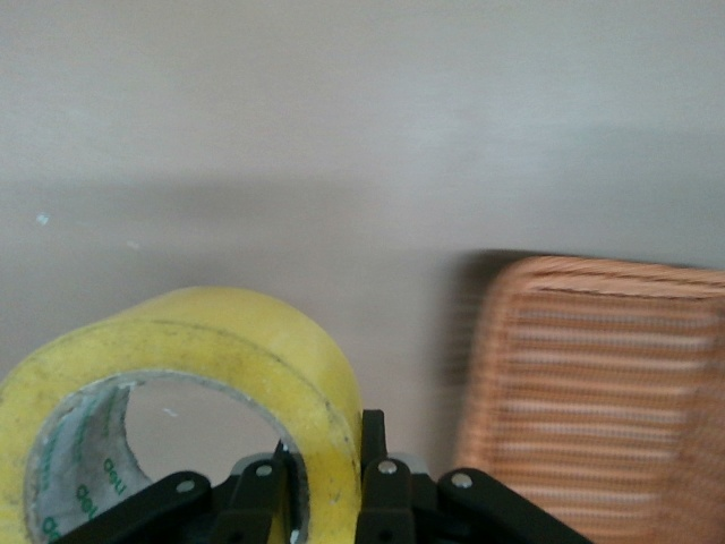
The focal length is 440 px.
Query: depth from camera for the point at 400,438
Reply in plain English.
Result: From where the picture was taken, the point at 400,438 is about 37.3 cm away.
Query: For this image, determine the depth of the point at 338,315. Reply in plain English.
Result: The depth of the point at 338,315 is 34.6 cm.
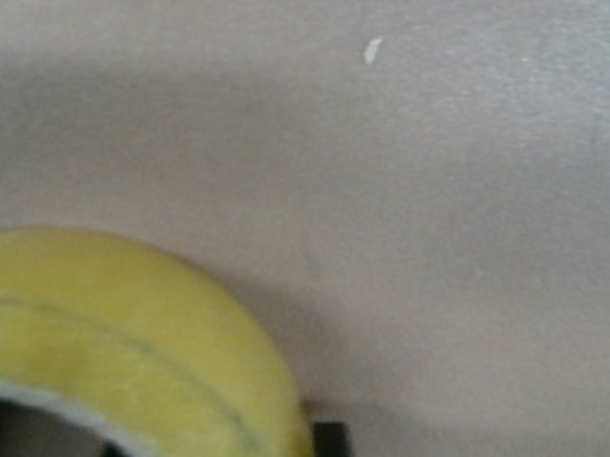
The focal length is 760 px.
Query: depth from camera for the point at 503,330
Reply in plain English.
Result: From where the picture was taken, the point at 503,330 is about 16.2 cm away.
Query: For this image, determine the depth of the point at 450,389. Reply in plain English.
Result: The depth of the point at 450,389 is 16.4 cm.
